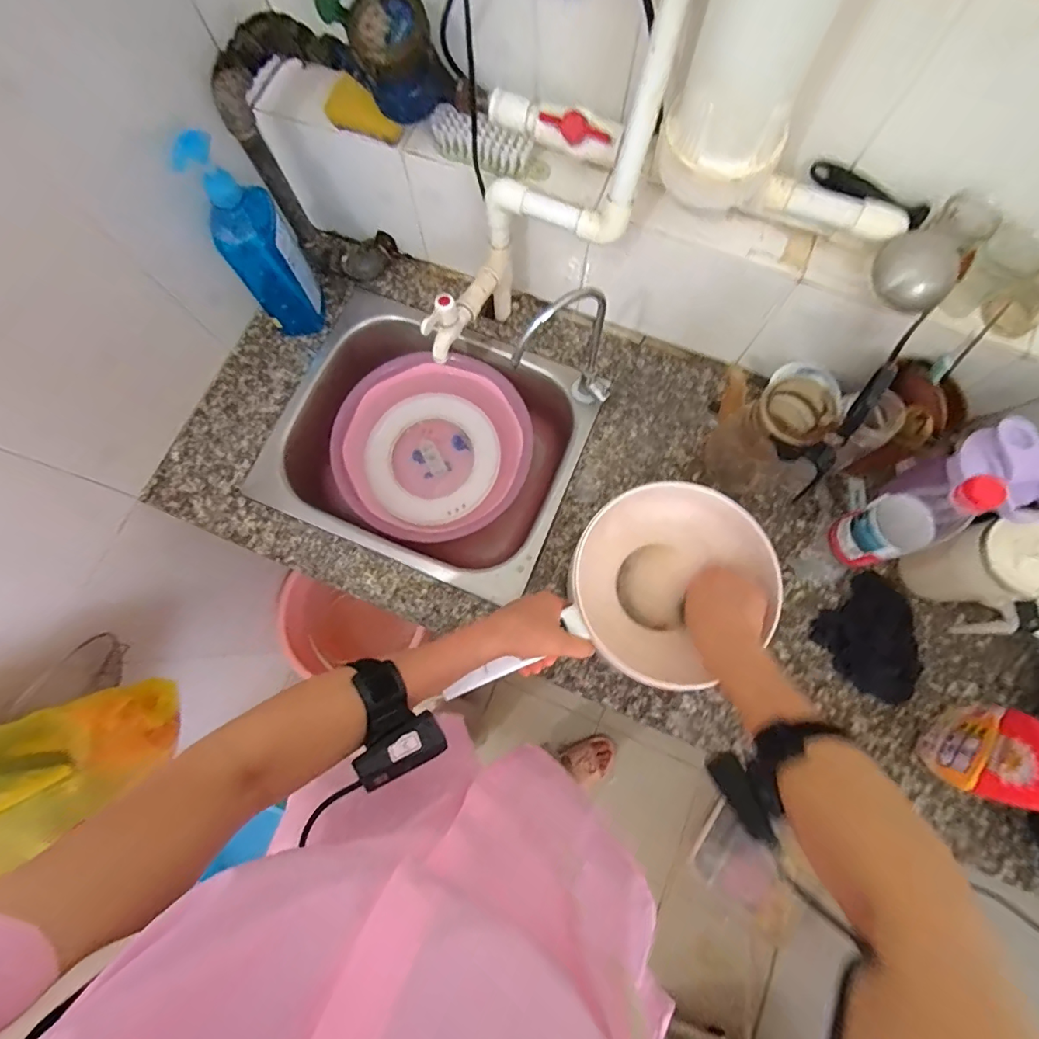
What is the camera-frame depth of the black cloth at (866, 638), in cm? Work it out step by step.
Opposite edges: (821, 610), (910, 698)
True size parallel to the image plane ~ 16.0 cm
Size in pixels = sqrt((910 - 821)**2 + (698 - 610)**2) = 125 px
Focal length ~ 490 px
Distance = focal length * true size / size in pixels = 490 * 16.0 / 125 = 62.7 cm
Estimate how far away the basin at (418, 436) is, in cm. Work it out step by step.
Opposite edges: (329, 447), (533, 447)
True size parallel to the image plane ~ 32.8 cm
Size in pixels = 533 - 329 = 204 px
Distance = focal length * true size / size in pixels = 490 * 32.8 / 204 = 78.8 cm
